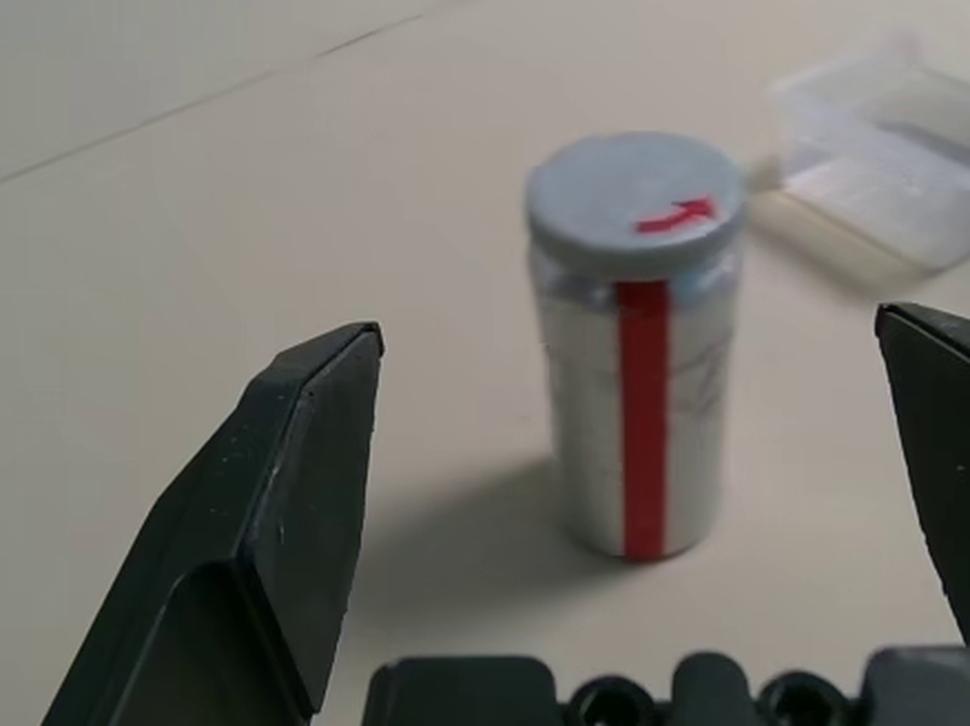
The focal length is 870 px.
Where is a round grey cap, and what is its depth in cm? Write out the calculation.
Pixel: (625, 206)
Endpoints: (528, 206), (743, 206)
Span in pixels = 743 - 528 = 215 px
Physical span ≈ 4.6 cm
Depth = focal length * physical span / span in pixels = 870 * 4.6 / 215 = 18.6 cm
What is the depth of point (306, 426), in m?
0.095
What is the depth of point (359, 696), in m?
0.220
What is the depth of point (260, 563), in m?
0.080
